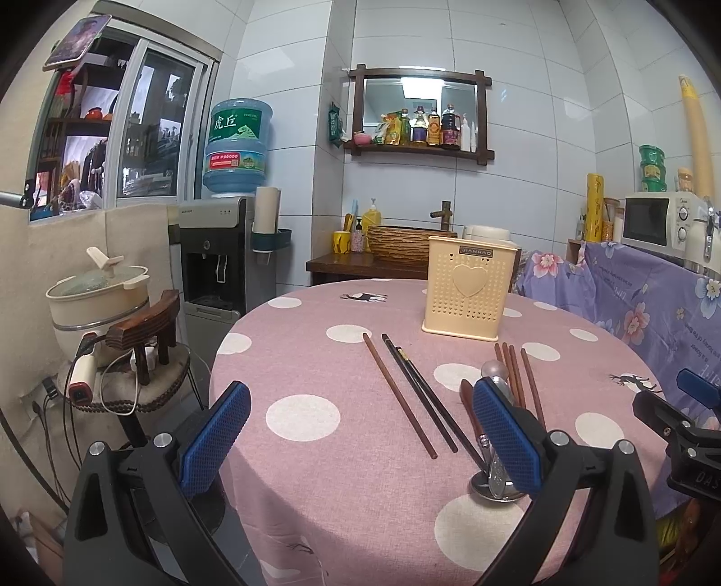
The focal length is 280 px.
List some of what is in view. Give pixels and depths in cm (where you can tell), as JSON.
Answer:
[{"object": "water dispenser", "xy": [221, 253]}, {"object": "lidded pot", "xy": [97, 298]}, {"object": "round pink polka-dot table", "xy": [343, 473], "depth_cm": 18.1}, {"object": "cream perforated utensil holder", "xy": [469, 293], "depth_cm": 41.3}, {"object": "brown chopstick", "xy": [401, 401], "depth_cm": 27.1}]

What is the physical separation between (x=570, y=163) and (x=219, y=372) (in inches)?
70.02

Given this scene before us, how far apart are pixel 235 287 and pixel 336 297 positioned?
0.517 metres

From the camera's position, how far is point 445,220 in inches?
50.05

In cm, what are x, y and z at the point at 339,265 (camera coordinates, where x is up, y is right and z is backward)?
(14.1, -8.1, -104.5)

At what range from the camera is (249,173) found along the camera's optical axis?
904 millimetres

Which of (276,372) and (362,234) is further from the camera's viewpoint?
(362,234)

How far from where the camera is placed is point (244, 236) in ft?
2.919

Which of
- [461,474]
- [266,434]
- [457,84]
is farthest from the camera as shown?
[457,84]

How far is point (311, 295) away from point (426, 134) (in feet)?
3.523

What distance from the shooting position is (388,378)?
0.312m

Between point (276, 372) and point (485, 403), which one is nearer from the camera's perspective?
point (485, 403)

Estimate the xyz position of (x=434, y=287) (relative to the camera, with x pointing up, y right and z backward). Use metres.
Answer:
(0.024, 0.117, -0.429)

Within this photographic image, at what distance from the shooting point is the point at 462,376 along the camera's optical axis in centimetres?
32.2

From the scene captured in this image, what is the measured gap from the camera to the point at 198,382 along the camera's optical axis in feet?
3.585

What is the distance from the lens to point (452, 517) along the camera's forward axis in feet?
0.456

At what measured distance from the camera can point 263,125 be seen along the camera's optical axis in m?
0.873

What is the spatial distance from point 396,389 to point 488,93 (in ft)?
5.250
